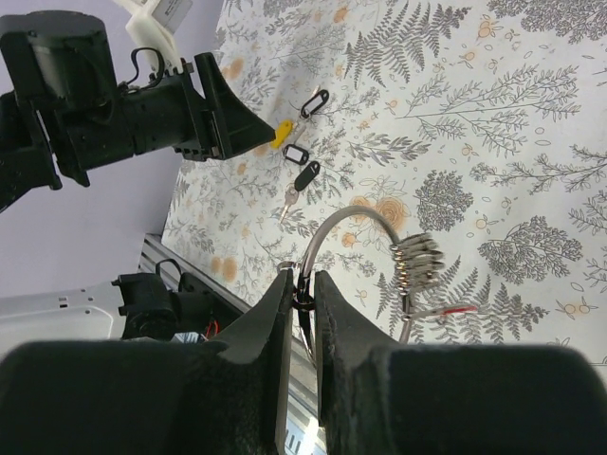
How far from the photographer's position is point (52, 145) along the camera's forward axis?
304 mm

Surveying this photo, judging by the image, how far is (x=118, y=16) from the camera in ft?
2.16

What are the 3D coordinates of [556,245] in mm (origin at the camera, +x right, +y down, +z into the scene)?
(197, 10, 291)

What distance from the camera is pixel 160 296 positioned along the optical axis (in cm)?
51.0

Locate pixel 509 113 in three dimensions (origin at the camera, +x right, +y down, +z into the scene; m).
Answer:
(0.181, -0.106, 0.328)

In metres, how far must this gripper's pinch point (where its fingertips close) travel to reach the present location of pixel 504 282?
0.24

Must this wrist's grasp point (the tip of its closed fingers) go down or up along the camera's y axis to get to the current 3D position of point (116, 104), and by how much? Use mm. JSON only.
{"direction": "up", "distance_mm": 125}

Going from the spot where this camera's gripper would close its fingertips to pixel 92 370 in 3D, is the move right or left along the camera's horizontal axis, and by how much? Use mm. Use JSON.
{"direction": "left", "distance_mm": 19}

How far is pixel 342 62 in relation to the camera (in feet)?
1.56

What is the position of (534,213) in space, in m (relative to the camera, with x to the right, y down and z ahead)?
(0.188, -0.015, 0.304)

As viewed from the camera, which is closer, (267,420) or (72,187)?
(267,420)

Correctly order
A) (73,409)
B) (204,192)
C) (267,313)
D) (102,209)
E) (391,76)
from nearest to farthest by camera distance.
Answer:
(73,409) → (267,313) → (391,76) → (204,192) → (102,209)

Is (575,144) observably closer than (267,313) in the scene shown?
No

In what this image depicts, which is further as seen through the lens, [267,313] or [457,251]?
[457,251]

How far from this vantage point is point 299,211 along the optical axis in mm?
493

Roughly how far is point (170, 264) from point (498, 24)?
628 mm

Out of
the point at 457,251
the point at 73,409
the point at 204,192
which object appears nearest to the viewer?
the point at 73,409

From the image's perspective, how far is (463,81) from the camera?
0.36 meters

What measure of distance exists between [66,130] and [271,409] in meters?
0.31

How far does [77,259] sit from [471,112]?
738 mm

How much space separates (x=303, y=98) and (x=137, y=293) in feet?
1.15

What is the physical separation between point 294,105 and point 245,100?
0.13 m

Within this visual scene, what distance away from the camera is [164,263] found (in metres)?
0.73

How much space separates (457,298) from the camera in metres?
0.34

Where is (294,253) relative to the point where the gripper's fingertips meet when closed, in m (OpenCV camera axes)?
(-0.016, 0.010, 0.341)

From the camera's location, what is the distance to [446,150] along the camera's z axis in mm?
364

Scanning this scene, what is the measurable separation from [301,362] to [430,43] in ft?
1.29
